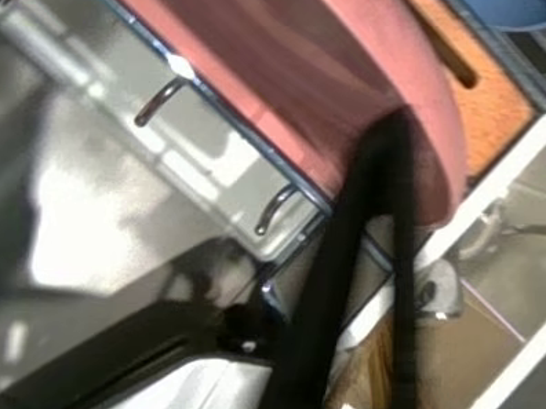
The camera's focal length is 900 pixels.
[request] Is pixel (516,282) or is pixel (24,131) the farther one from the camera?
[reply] pixel (24,131)
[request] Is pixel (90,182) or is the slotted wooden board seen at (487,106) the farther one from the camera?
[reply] pixel (90,182)
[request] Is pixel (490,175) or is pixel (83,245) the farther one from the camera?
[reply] pixel (83,245)
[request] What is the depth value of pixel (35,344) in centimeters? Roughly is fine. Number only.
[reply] 94
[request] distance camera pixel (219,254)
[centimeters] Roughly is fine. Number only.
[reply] 94
